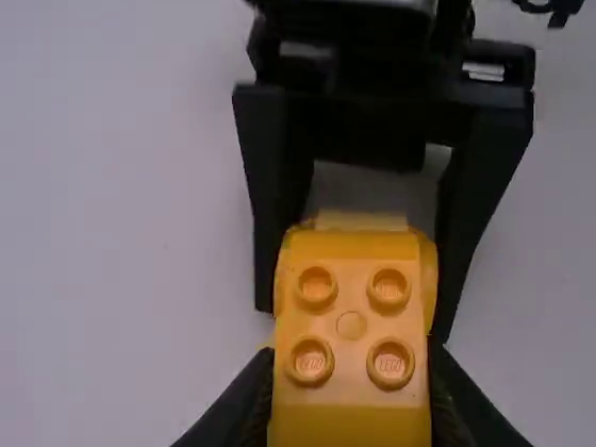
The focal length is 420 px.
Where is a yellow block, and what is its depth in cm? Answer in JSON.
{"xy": [356, 283], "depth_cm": 9.3}
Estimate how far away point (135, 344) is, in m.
0.162
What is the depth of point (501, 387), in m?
0.153
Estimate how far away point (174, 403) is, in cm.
14.9
